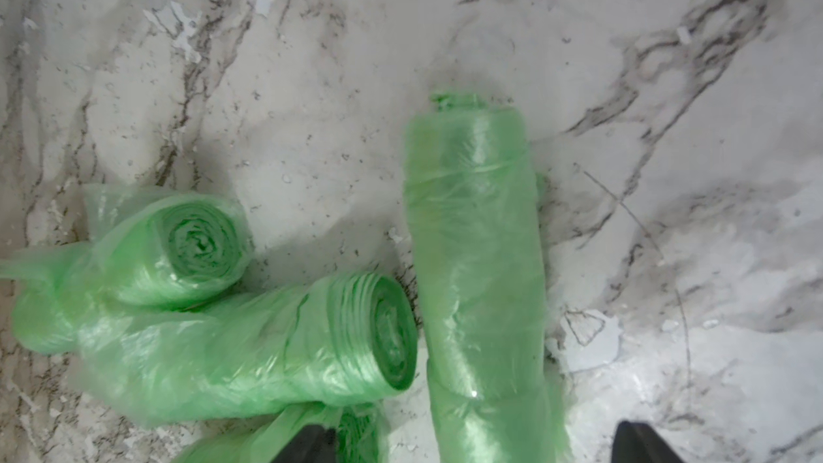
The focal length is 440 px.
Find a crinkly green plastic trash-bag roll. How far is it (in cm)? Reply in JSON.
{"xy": [470, 188], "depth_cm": 11.3}
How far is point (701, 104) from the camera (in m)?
0.122
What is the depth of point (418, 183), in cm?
11.8
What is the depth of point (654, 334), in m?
0.137
